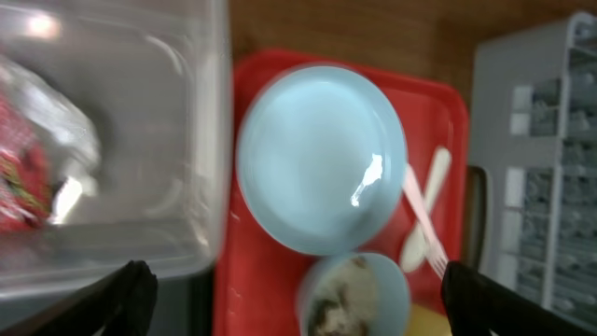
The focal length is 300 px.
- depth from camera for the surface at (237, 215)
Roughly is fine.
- 11 inches
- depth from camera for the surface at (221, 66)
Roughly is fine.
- 7 inches
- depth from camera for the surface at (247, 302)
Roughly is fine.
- 11 inches
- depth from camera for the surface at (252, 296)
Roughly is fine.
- 11 inches
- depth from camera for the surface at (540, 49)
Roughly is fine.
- 13 inches
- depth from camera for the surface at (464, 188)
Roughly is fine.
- 15 inches
